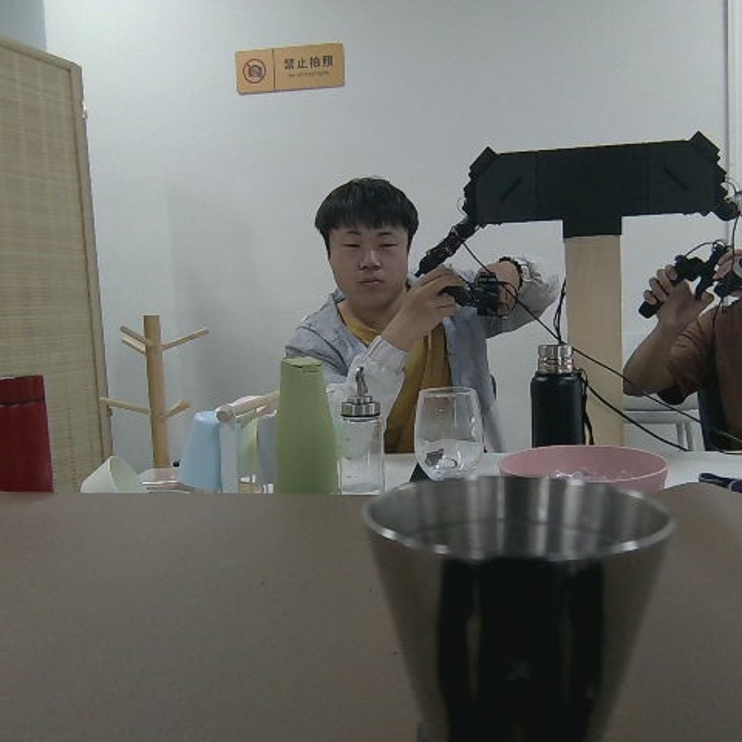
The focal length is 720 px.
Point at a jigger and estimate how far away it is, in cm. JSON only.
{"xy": [517, 580], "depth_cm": 20.1}
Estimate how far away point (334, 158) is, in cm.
263.0
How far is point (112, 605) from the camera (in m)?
0.463
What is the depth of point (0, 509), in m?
0.713
